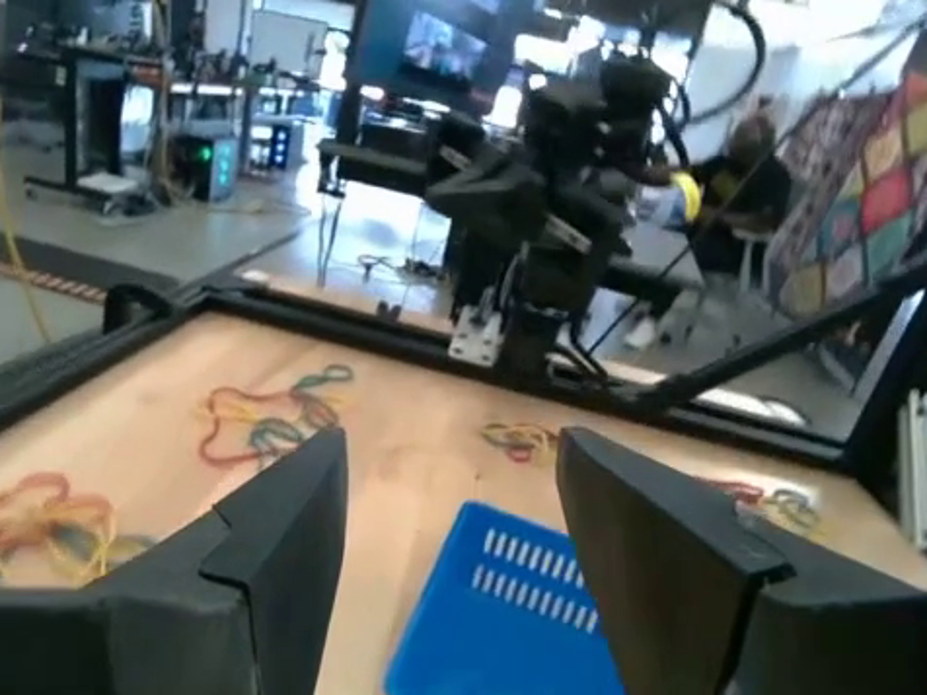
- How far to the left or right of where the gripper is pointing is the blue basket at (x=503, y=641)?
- Measured left/right from the fingertips, the blue basket at (x=503, y=641) sits 5.0 cm to the right.
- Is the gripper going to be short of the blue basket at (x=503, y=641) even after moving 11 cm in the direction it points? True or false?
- True.
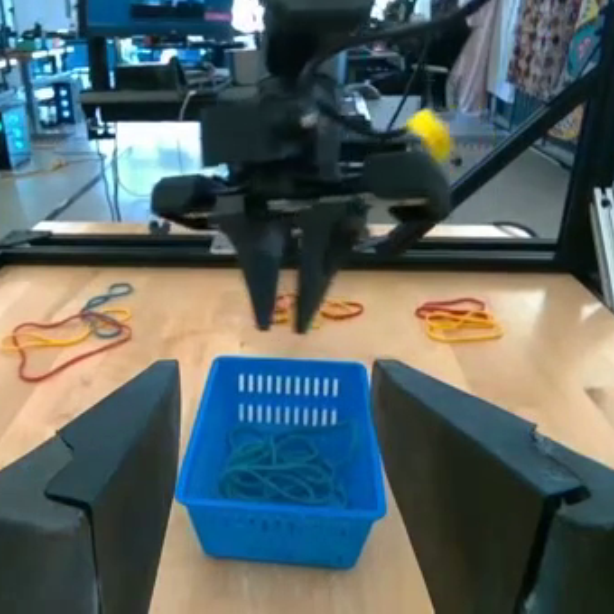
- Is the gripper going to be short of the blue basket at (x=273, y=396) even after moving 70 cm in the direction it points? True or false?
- False.
